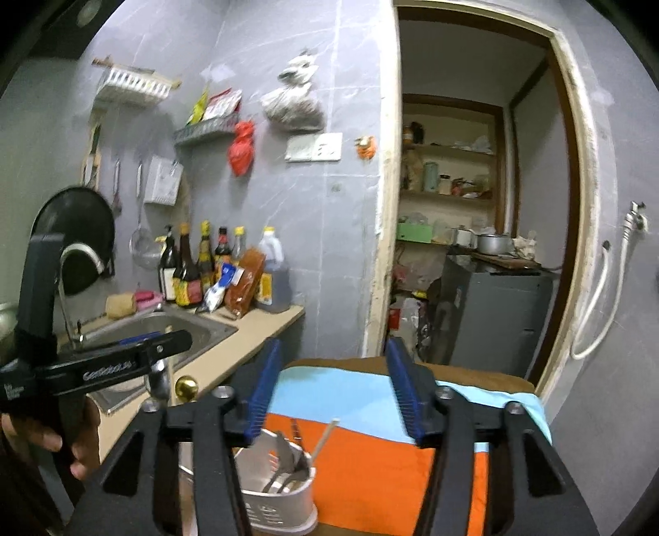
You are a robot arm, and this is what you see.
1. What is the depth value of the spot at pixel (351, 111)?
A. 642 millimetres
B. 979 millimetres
A
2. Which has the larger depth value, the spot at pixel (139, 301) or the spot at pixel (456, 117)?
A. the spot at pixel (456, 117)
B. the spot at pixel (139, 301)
A
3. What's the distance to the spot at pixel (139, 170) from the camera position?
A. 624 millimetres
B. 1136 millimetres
A
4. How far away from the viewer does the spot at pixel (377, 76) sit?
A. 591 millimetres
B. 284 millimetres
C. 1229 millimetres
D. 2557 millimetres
A
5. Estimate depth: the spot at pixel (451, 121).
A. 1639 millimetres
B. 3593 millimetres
A
